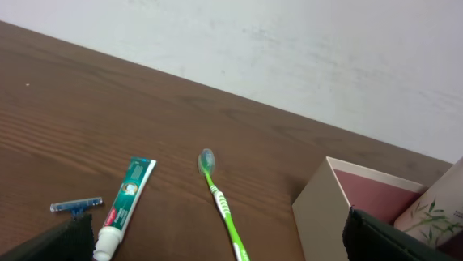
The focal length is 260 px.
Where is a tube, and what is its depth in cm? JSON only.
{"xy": [141, 168], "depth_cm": 32.4}
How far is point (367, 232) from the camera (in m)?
0.077
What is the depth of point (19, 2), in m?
0.550
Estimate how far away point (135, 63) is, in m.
0.600
